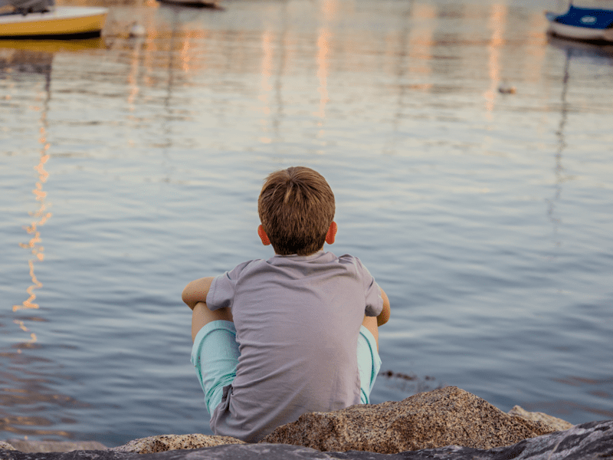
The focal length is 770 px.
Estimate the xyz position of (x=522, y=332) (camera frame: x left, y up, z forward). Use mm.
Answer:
(-1833, -866, 6555)

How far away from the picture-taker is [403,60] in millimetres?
32938

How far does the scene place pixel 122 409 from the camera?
5016mm

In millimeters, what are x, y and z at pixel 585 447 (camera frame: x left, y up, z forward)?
(-693, -541, 1927)

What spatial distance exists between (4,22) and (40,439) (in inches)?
1202

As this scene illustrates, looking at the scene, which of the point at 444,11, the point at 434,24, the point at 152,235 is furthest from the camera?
the point at 444,11

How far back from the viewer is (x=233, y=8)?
65.8m

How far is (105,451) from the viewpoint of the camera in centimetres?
227

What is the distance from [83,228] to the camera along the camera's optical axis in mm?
8797

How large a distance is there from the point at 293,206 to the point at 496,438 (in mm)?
1068

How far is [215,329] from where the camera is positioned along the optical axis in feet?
10.5

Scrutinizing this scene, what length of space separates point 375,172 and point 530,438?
10.4 metres

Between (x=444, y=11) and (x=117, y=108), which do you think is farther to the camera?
(x=444, y=11)

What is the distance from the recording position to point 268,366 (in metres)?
2.88

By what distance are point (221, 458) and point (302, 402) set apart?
77 cm

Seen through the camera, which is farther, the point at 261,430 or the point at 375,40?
the point at 375,40

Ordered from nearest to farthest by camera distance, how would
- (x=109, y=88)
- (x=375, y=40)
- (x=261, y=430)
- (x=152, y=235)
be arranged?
(x=261, y=430) < (x=152, y=235) < (x=109, y=88) < (x=375, y=40)

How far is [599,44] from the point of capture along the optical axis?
46.6 m

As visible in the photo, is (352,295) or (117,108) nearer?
(352,295)

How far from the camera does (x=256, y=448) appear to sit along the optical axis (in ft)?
7.18

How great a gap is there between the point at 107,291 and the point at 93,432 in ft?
7.78

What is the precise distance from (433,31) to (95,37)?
82.1 ft

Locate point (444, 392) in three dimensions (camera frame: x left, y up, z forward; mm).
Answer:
(-496, -587, 2791)
